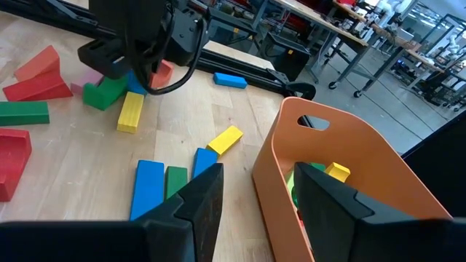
Input: Suppose the photo fades out column by column, beginning on the right. Is the yellow block at (128, 120) gone before the middle of the picture?
Output: No.
Input: If the camera image were accidentally flipped horizontally once, which side of the gripper would the green block at (20, 113) be on, right or left?
Output: Right.
Input: To tow the yellow block at (128, 120) toward the nearer side edge of the picture, do you pull it right?
Output: No.
Input: Is the red block at (15, 140) less or more of a hazard to an arm working on the left side of the view than to one on the right?
Output: More.
